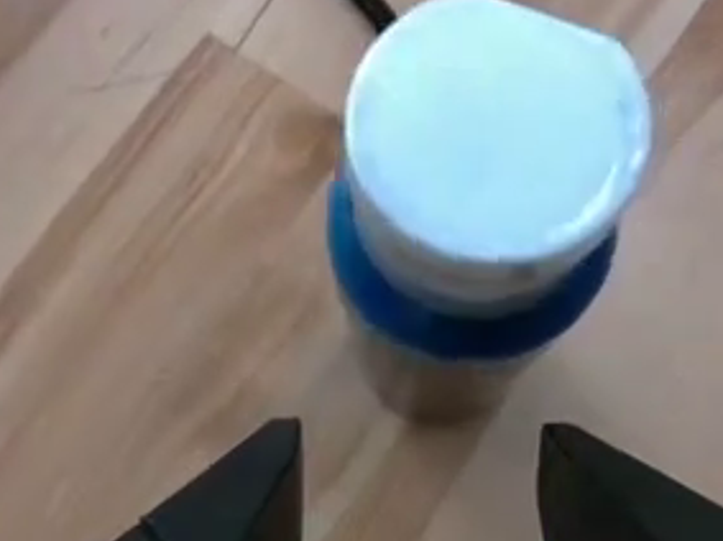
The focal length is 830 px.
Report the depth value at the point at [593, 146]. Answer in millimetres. 82 millimetres from the camera.
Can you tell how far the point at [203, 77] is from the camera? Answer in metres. Around 0.187 metres.
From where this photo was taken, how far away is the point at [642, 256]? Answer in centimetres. Looks like 17.3 centimetres.
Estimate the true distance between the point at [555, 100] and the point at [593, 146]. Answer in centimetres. Close to 0.6 centimetres.
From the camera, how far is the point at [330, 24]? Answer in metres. Roughly 0.190 metres.
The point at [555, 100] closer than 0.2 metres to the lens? yes
